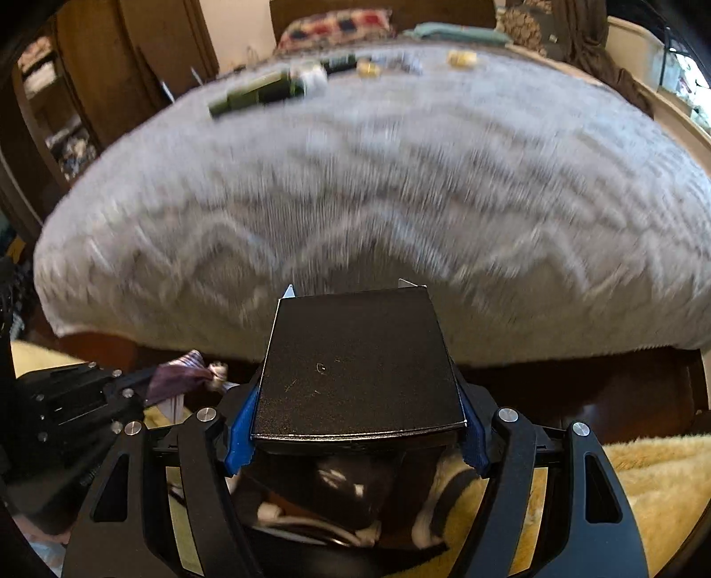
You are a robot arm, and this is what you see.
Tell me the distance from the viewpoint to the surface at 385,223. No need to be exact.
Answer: That's 13 cm.
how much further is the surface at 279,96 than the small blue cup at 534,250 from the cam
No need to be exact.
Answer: This photo doesn't show any small blue cup.
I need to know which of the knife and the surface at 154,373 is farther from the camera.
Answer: I can't answer that: there isn't a knife in the photo.
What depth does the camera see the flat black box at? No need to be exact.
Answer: 9 cm.
